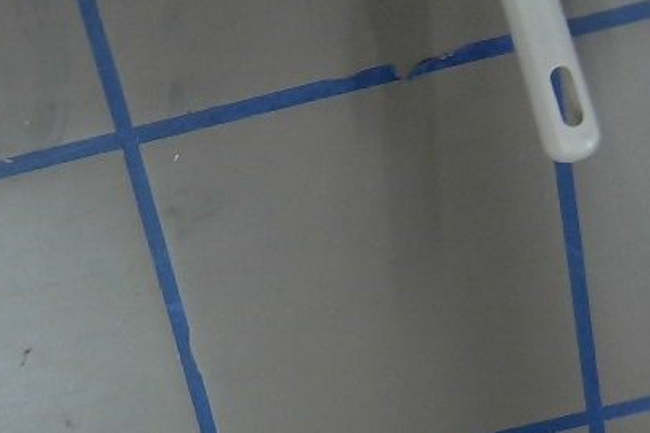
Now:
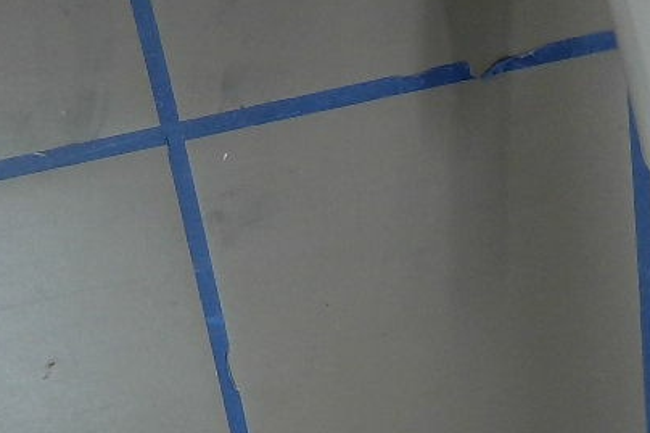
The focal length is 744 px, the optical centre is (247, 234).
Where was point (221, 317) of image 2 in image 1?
[180, 305]
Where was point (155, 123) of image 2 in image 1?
[111, 129]
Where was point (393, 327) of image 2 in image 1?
[339, 310]
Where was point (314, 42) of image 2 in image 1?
[252, 51]
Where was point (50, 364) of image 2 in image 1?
[26, 352]
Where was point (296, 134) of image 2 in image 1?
[240, 135]
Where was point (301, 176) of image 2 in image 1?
[247, 173]
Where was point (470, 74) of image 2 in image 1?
[396, 75]
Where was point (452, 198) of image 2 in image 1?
[387, 189]
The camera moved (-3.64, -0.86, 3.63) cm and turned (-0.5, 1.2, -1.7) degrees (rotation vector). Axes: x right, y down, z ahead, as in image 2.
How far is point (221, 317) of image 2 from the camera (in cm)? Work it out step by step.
Match in image 1: (180, 305)
Lens distortion: small
With the camera's turn undone = (180, 305) rotated by (0.5, -1.2, 1.7) degrees = (162, 296)
Disparity in x = 162 − 221 = -59 px
Pixels from centre = 162 − 247 = -85 px
Depth = (focal length × move right − pixels from centre × move ahead) / disparity = (744 × (-3.64) − (-85) × 3.63) / (-59) = (-2708.16 − (-308.55)) / (-59) = -2399.61 / (-59) = 40.7 cm
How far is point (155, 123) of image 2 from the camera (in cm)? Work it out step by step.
Match in image 1: (111, 129)
Lens distortion: small
With the camera's turn undone = (111, 129) rotated by (0.5, -1.2, 1.7) degrees = (98, 118)
Disparity in x = 98 − 155 = -57 px
Pixels from centre = 98 − 247 = -149 px
Depth = (focal length × move right − pixels from centre × move ahead) / disparity = (744 × (-3.64) − (-149) × 3.63) / (-57) = (-2708.16 − (-540.87)) / (-57) = -2167.29 / (-57) = 38.0 cm
